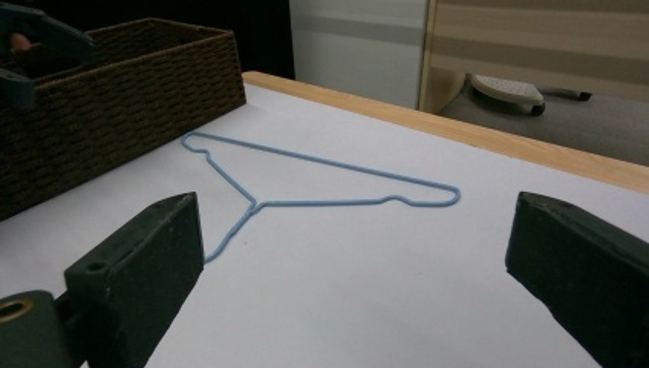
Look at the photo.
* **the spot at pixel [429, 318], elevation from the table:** 0 millimeters.
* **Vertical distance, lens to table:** 239 millimeters.
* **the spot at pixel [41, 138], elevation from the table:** 73 millimeters.
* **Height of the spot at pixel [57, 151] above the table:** 53 millimeters.
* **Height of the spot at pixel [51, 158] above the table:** 47 millimeters.
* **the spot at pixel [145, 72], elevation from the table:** 104 millimeters.
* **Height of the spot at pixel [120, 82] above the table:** 103 millimeters.
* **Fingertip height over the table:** 164 millimeters.
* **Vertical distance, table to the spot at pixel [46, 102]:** 106 millimeters.
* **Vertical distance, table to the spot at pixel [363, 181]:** 0 millimeters.
